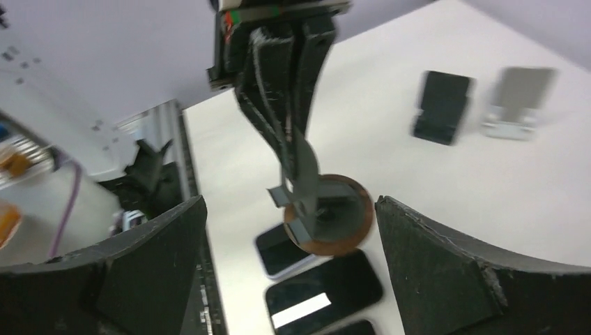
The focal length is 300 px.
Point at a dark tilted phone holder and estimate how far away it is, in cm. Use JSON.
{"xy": [441, 107], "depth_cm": 47.1}
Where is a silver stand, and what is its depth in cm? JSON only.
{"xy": [518, 103], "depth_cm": 44.6}
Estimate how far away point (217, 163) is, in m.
0.580
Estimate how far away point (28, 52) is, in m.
0.308
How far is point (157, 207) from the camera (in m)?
0.498
